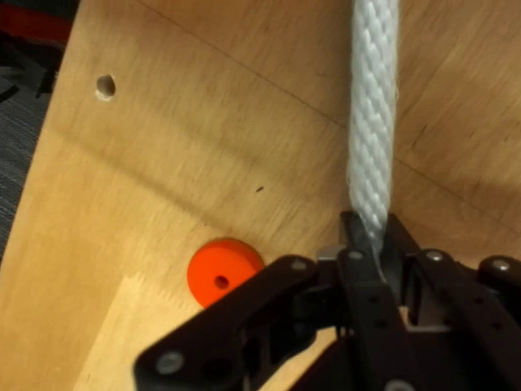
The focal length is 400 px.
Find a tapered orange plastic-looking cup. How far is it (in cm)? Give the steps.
Pixel: (225, 264)
Edges: (189, 287), (249, 246)
Span in pixels = √((249 - 189)² + (287 - 246)²) = 73 px
True span ≈ 3.8 cm
Distance = focal length · true span / span in pixels = 400 · 3.8 / 73 = 20.8 cm
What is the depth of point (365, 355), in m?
0.076
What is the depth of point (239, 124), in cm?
17.9
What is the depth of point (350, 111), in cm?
15.3
